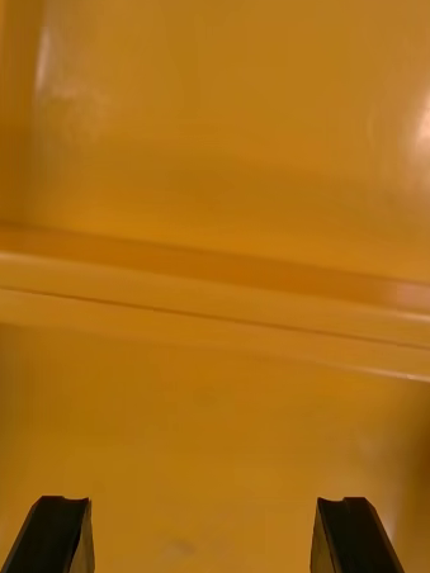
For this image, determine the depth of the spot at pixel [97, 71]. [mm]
254 mm
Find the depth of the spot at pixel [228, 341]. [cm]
21.6 cm
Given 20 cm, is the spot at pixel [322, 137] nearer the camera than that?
no
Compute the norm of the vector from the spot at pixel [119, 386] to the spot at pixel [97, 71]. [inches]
6.8 in
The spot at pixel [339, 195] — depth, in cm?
27.0 cm
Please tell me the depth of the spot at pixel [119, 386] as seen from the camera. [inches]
11.3 in
